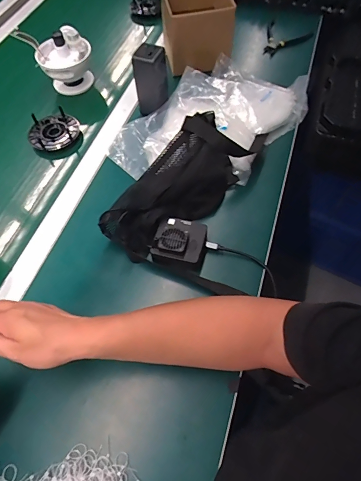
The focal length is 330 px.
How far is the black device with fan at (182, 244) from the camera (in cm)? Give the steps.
Edge pixels: (154, 236), (205, 245)
Actual size ≈ 8.3 cm
Size in the image = √((205 - 154)² + (245 - 236)²) = 52 px
Distance = focal length · actual size / size in the image = 330 · 8.3 / 52 = 52.7 cm
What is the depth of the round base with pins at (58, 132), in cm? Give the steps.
Edge pixels: (28, 132), (81, 132)
Actual size ≈ 11.0 cm
Size in the image = 81 - 28 = 53 px
Distance = focal length · actual size / size in the image = 330 · 11.0 / 53 = 68.5 cm
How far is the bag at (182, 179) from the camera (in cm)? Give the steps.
Edge pixels: (102, 233), (266, 134)
Actual size ≈ 32.2 cm
Size in the image = √((266 - 102)² + (233 - 134)²) = 192 px
Distance = focal length · actual size / size in the image = 330 · 32.2 / 192 = 55.3 cm
